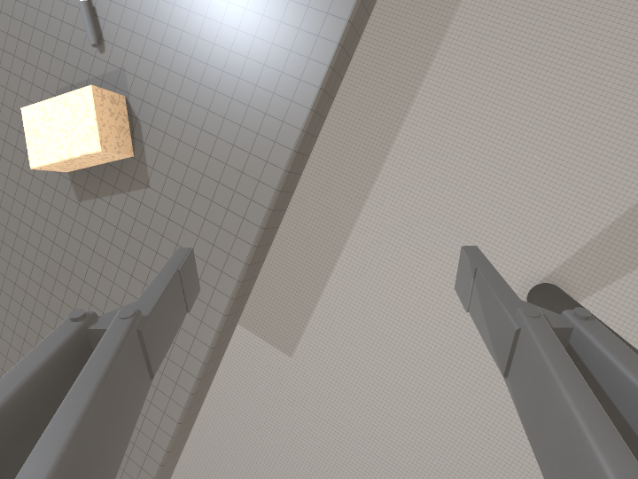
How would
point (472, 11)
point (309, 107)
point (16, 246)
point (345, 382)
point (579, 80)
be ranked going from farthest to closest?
point (345, 382)
point (472, 11)
point (579, 80)
point (16, 246)
point (309, 107)

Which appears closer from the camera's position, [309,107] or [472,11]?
[309,107]

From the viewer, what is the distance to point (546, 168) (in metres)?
1.013

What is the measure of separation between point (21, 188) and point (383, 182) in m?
0.909

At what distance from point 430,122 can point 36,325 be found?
0.998m

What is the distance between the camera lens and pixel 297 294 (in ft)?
4.148

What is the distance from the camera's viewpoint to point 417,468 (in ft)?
3.868

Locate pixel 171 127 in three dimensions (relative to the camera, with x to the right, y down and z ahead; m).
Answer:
(-0.116, -0.088, 0.316)

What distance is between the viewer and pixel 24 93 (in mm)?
365

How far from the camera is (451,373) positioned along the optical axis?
1127 millimetres

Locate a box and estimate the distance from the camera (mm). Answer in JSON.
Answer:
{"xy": [77, 129], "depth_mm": 304}

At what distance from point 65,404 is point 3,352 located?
409 millimetres

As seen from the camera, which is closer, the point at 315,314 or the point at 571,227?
the point at 571,227

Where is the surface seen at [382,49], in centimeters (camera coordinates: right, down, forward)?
(17.7, -53.1, 112.3)

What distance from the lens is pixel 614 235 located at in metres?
0.976

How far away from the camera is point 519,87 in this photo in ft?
3.343

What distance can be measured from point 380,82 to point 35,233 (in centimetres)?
97.7

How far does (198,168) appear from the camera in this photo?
1.019 feet
